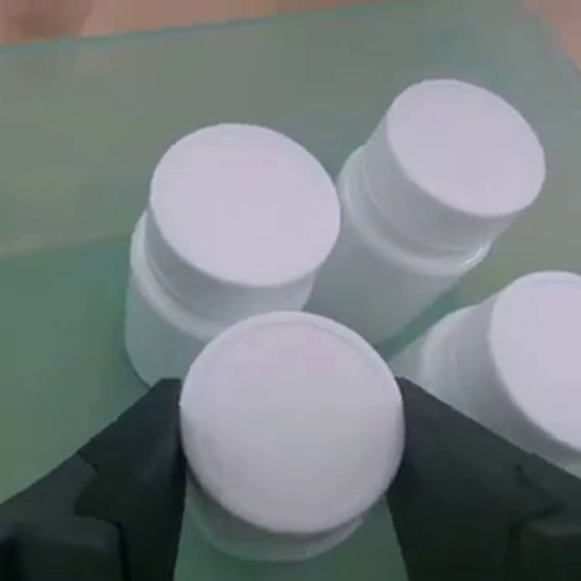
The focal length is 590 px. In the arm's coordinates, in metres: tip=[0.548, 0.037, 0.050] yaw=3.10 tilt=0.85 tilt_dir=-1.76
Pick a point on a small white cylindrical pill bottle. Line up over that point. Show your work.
Small white cylindrical pill bottle: pixel (290, 431)
Going straight down, the gripper lands at: (274, 427)
Error right in the picture ≈ -0.002 m
Error up in the picture ≈ -0.006 m
Picture right, in the arm's axes = (cos(yaw), sin(yaw)) = (cos(3.10), sin(3.10)) = (-0.999, 0.042)
Picture up, in the arm's axes = (-sin(yaw), cos(yaw)) = (-0.042, -0.999)
Move = error right × picture right + error up × picture up = -0.002 × (-0.999, 0.042) + (-0.006) × (-0.042, -0.999) = (0.002, 0.006) m
New position = tip + move = (0.548, 0.037) + (0.002, 0.006) = (0.550, 0.043) m
Distance to move = √(0.002² + 0.006²) = 0.006 m
Lined up to begin with (within 0.02 m)? 0.006 < 0.02, so yes
